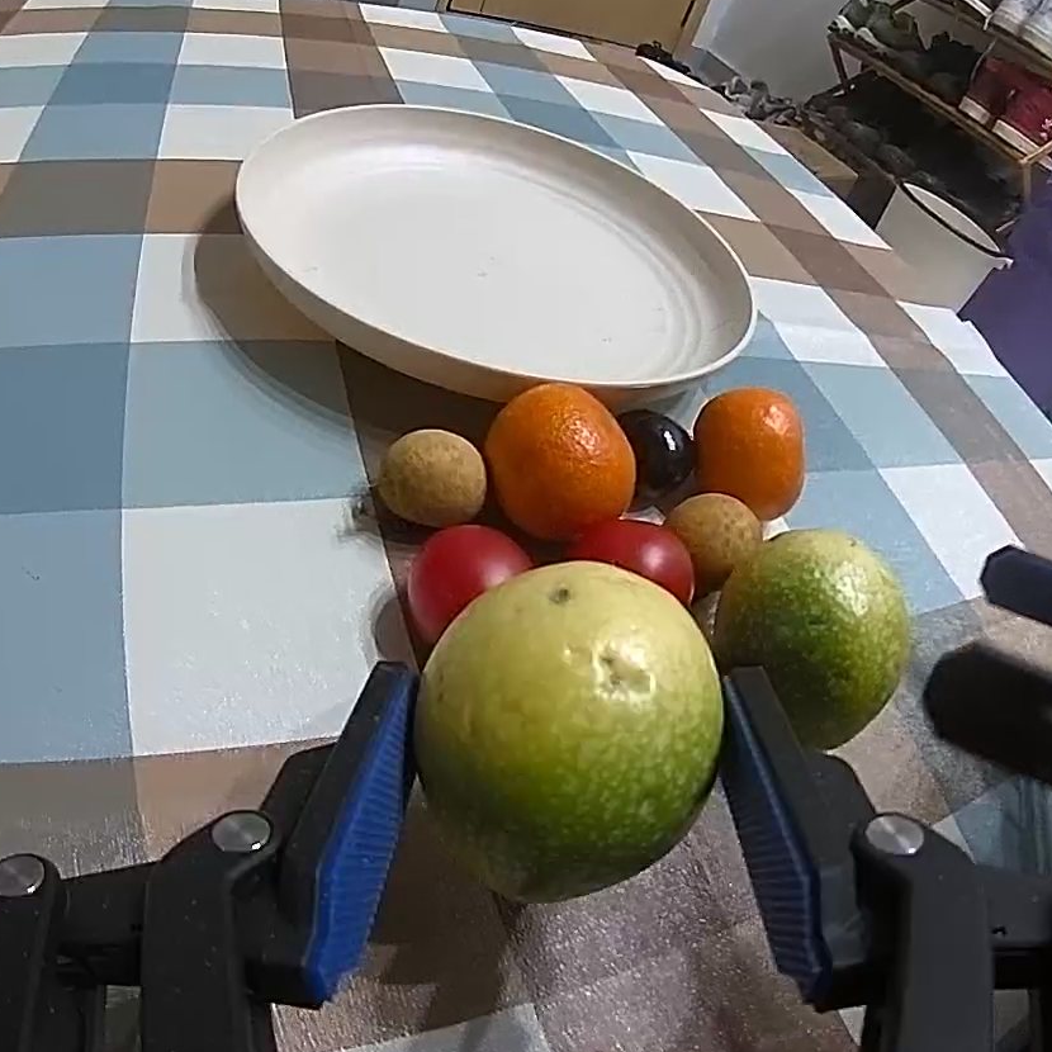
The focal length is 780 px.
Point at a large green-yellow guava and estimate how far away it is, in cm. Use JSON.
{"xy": [572, 728], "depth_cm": 8.9}
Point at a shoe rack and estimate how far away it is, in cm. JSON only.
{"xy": [996, 31], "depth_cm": 131.8}
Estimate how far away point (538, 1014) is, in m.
0.135
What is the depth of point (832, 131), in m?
1.782
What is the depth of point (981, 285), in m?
1.428
